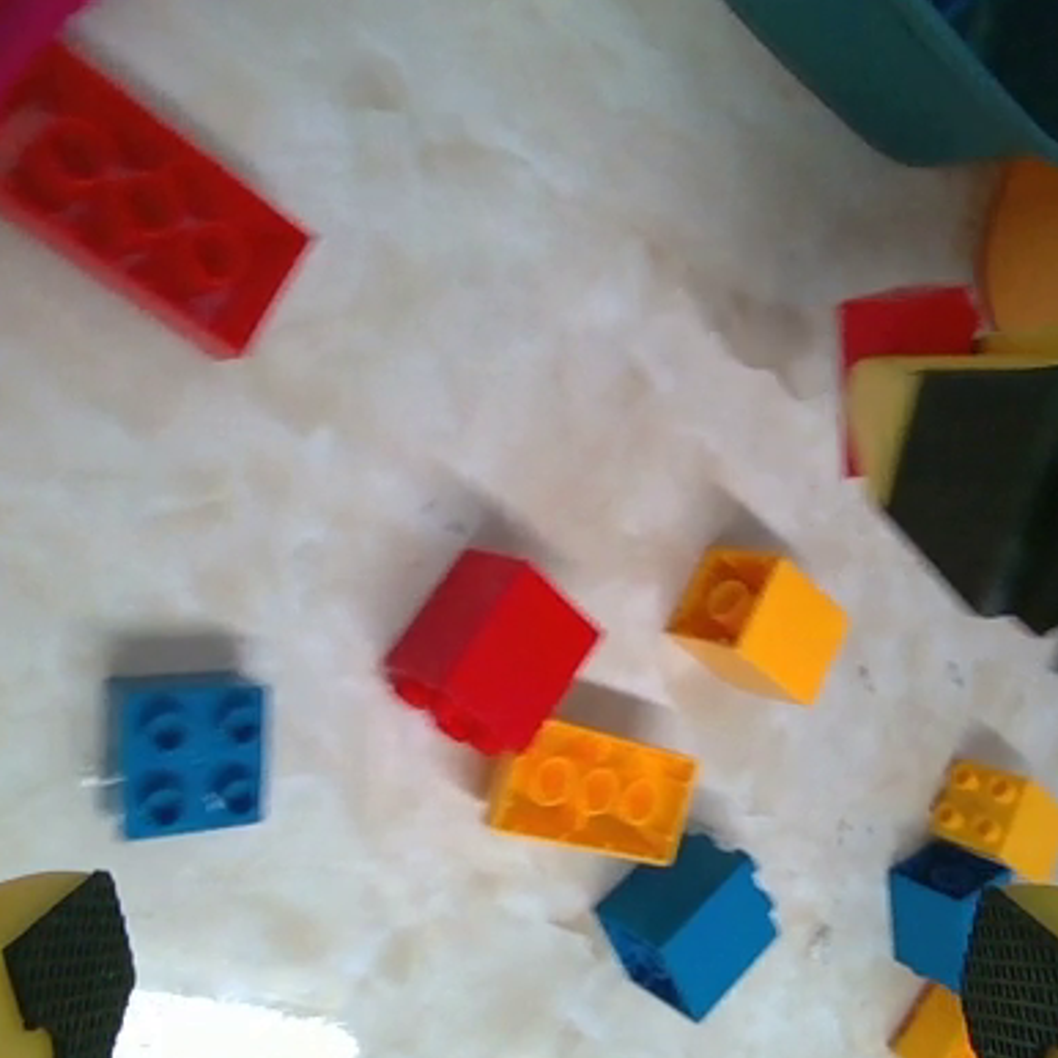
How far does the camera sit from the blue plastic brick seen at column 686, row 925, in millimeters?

304

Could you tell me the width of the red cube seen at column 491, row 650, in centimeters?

4

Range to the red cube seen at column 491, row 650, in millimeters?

258

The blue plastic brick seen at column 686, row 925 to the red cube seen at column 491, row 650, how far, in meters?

0.11

